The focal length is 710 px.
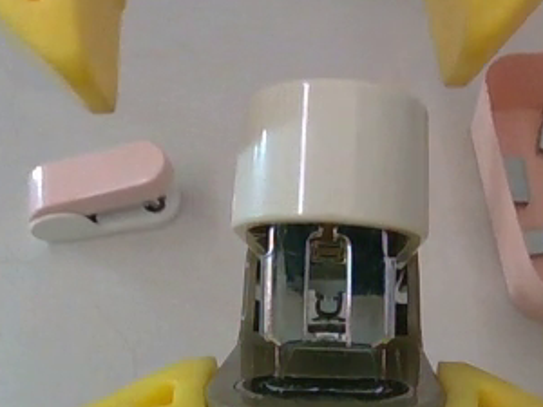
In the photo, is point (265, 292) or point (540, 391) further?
point (540, 391)

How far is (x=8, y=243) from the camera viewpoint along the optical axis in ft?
1.089

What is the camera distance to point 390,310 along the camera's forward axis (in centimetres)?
7.5

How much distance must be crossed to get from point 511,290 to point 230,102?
0.551 feet

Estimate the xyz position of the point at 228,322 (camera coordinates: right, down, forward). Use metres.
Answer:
(-0.018, 0.052, 0.320)

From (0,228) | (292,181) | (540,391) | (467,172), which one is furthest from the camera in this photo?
(467,172)

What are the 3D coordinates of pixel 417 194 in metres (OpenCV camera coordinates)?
(0.015, -0.001, 0.074)

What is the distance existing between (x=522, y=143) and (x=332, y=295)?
32.3 centimetres

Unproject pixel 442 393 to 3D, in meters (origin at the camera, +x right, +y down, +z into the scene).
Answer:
(0.020, 0.022, 0.082)

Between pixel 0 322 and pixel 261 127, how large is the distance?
273mm

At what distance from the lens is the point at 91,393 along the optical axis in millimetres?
305

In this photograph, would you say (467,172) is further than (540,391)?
Yes

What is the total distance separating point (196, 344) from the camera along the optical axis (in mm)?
316

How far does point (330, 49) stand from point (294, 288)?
0.331 metres

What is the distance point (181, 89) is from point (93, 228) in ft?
0.299

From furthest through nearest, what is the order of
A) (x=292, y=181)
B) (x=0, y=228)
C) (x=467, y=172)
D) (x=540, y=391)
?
(x=467, y=172), (x=0, y=228), (x=540, y=391), (x=292, y=181)

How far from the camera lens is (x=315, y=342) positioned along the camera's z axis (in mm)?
75

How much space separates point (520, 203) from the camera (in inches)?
13.79

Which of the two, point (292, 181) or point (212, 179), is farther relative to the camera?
point (212, 179)

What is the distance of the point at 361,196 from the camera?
0.228ft

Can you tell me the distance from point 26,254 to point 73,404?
72 millimetres

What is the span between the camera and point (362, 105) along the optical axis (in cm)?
7.1

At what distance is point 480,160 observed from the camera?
349 millimetres
